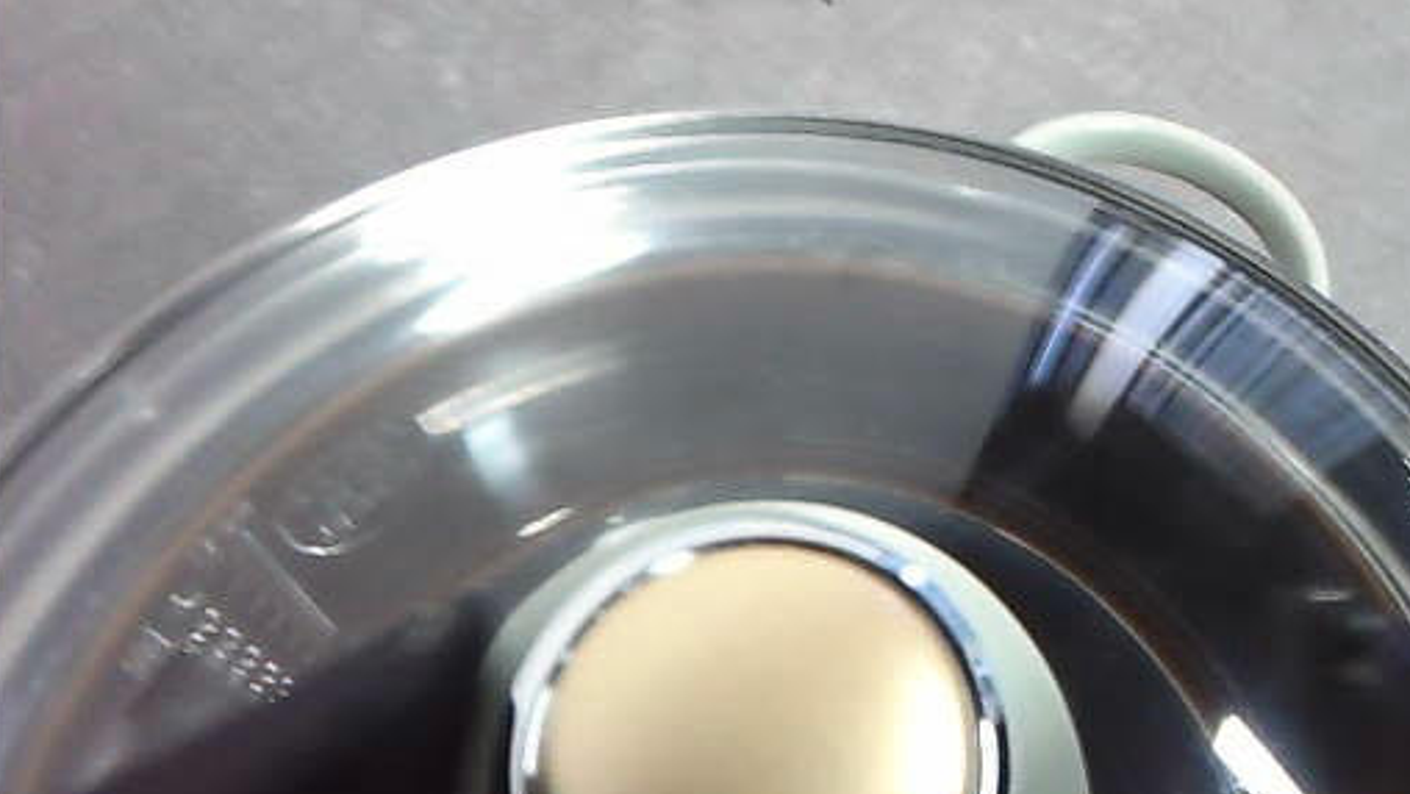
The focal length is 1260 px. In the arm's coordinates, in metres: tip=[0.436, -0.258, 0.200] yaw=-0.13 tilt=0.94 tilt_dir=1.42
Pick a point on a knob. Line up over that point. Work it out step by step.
Knob: pixel (753, 764)
Spot straight below the gripper: (891, 625)
Error right in the picture ~ -0.013 m
Error up in the picture ~ -0.018 m
Picture right, in the arm's axes = (cos(yaw), sin(yaw)) = (cos(-0.13), sin(-0.13)) = (0.992, -0.130)
Picture up, in the arm's axes = (-sin(yaw), cos(yaw)) = (0.130, 0.992)
Move = error right * picture right + error up * picture up = -0.013 * (0.992, -0.130) + (-0.018) * (0.130, 0.992) = (-0.015, -0.016) m
Target = tip + move = (0.436, -0.258) + (-0.015, -0.016) = (0.421, -0.274) m
Length of the move = sqrt((-0.015)**2 + (-0.016)**2) = 0.022 m
Lined up already (within 0.02 m)? 0.022 >= 0.02, so no
